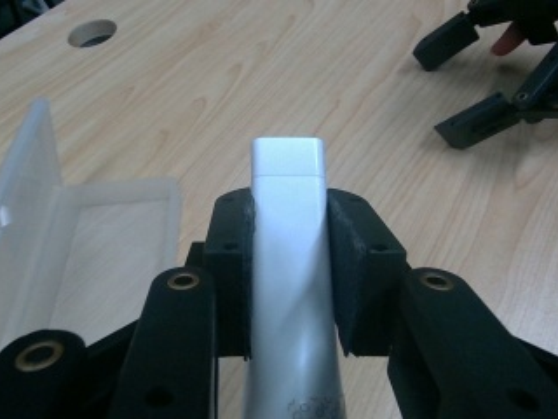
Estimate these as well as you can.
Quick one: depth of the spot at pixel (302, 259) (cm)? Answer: 9 centimeters
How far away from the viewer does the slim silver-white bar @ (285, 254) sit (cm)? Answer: 9 centimeters
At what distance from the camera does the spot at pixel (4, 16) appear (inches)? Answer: 58 inches
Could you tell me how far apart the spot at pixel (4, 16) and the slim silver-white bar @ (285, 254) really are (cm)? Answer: 196 centimeters
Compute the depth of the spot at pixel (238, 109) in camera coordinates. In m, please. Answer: 0.28 meters
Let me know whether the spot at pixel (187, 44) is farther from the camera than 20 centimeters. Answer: yep
